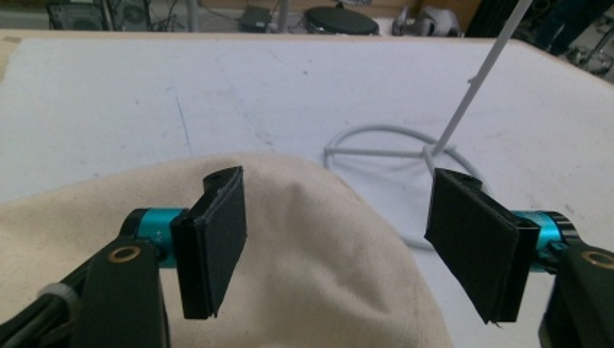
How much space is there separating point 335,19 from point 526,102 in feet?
3.397

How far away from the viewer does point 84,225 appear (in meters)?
0.121

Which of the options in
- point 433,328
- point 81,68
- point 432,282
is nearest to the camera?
point 433,328

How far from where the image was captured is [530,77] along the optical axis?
486 mm

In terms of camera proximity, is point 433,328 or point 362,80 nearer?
point 433,328

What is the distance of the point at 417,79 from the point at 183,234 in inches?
15.81

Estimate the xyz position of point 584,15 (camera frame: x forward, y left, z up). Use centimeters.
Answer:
(259.4, -229.6, 131.4)

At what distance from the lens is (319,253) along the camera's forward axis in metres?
0.142

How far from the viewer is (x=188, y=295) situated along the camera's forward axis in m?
0.071

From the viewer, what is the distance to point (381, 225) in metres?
0.152

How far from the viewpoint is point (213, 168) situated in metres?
0.145

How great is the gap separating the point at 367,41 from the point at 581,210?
1.133 feet

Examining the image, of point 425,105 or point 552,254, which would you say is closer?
point 552,254

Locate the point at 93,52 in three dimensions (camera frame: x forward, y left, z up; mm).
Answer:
(319, 219, 124)

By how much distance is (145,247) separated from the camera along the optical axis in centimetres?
6.5

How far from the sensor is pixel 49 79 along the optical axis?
0.274 m

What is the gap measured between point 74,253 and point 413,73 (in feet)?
1.345

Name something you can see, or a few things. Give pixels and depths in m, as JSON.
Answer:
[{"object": "cap", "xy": [312, 239], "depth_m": 0.145}]
